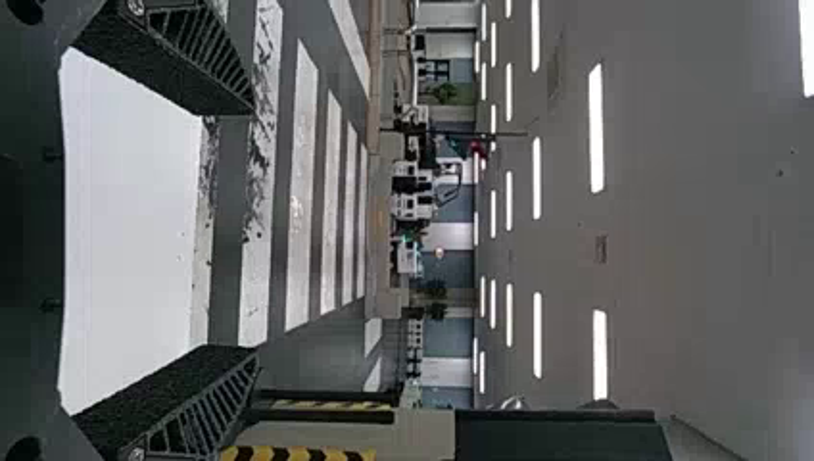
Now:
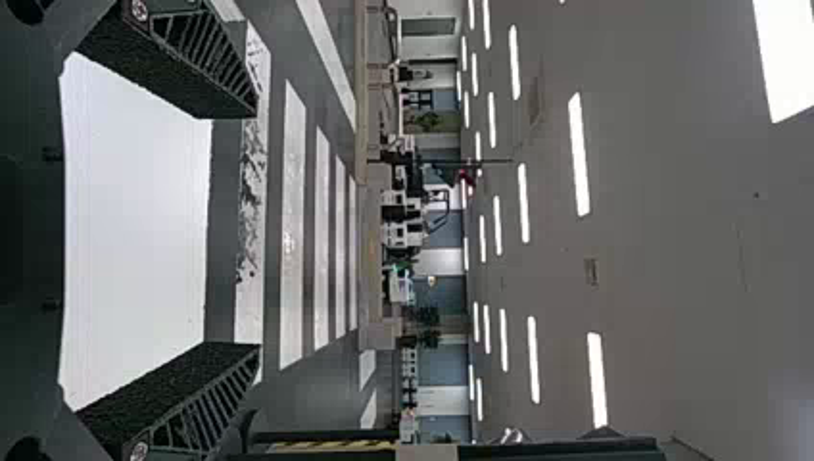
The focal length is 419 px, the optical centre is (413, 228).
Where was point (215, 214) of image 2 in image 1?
[223, 172]
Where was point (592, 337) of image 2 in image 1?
[597, 314]
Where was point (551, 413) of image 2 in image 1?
[552, 388]
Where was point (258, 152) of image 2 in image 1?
[267, 112]
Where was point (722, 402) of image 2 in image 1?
[725, 382]
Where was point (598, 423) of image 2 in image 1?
[597, 396]
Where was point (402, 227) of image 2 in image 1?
[412, 199]
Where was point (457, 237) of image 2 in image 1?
[468, 211]
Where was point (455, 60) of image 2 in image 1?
[475, 29]
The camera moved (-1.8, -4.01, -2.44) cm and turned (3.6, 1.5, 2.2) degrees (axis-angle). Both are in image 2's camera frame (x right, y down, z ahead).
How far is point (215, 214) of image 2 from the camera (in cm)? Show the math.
Match in image 1: (223, 172)
Lens distortion: small
With the camera's turn undone = (223, 172) rotated by (-3.6, -1.5, -2.2) degrees = (209, 206)
Parallax in y = 206 − 214 = -8 px, too small to triangulate
Depth by eye ≈ 213.9 cm
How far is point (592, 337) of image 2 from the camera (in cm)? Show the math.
Match in image 1: (597, 314)
Lens distortion: small
With the camera's turn undone = (597, 314) rotated by (-3.6, -1.5, -2.2) degrees = (590, 334)
Parallax in y = 334 − 337 = -3 px, too small to triangulate
Depth by eye ≈ 400.0 cm
